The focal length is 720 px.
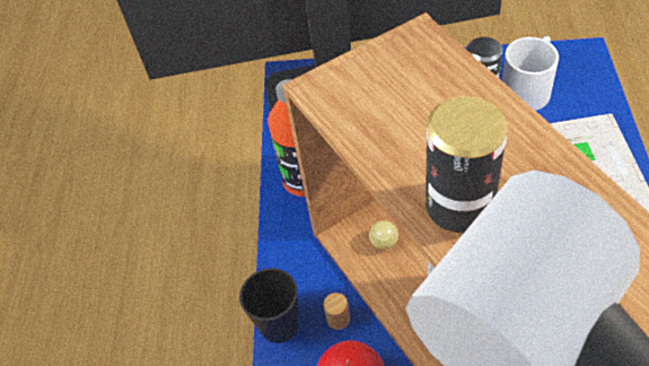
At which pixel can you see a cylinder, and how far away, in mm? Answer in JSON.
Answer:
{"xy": [336, 311], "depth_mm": 918}

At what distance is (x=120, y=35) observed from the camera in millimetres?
2354

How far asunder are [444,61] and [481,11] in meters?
0.332

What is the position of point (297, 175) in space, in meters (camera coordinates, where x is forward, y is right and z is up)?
(1.042, -0.038, 0.011)

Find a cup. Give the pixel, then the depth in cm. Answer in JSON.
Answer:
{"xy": [271, 302], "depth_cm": 96.2}

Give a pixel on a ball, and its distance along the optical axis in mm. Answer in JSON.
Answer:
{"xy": [383, 235], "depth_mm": 975}

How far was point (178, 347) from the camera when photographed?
5.587ft

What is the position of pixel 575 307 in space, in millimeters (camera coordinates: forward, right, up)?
(218, 77, -38)

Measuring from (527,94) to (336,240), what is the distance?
0.381m

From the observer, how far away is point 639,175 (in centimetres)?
102.8

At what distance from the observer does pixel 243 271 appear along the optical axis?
70.92 inches

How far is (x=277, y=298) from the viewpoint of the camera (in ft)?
3.145

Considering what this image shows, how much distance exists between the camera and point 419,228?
67.0cm

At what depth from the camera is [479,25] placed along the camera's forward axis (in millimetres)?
2235

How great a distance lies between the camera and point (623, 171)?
3.396 ft
